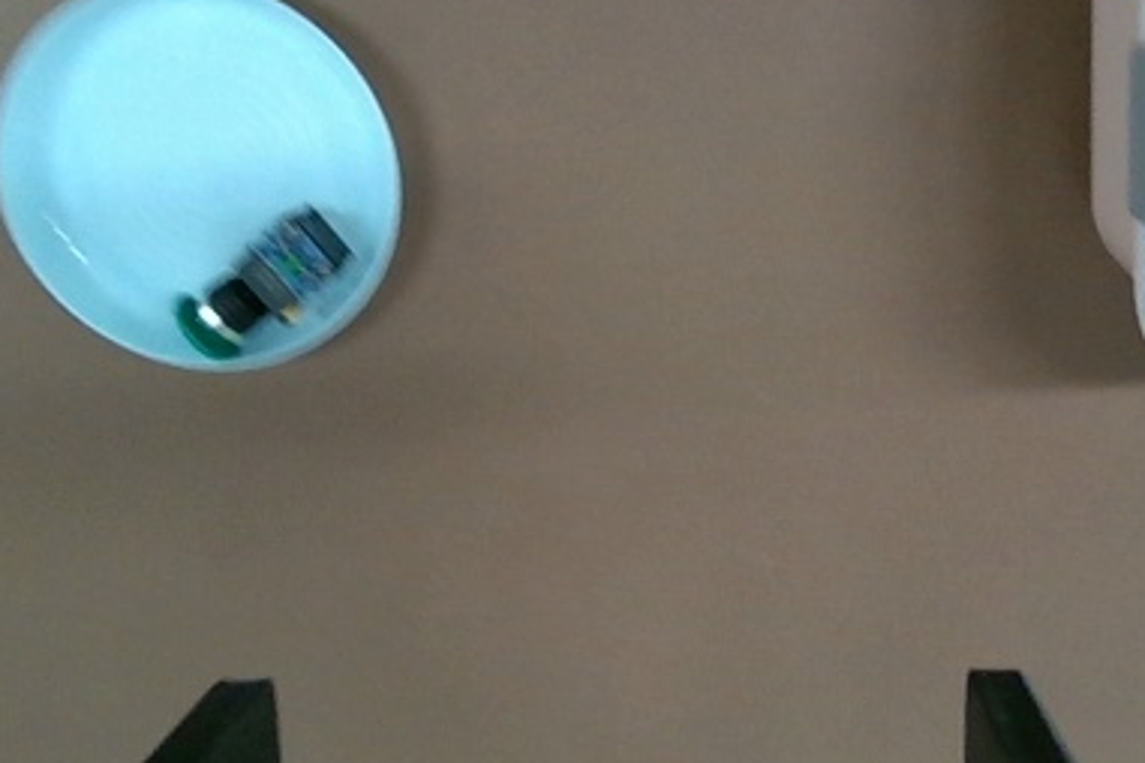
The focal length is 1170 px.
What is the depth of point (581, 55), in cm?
54.3
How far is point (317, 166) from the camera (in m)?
0.552
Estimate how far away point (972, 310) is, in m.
0.580
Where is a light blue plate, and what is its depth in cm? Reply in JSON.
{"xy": [175, 109], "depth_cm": 54.3}
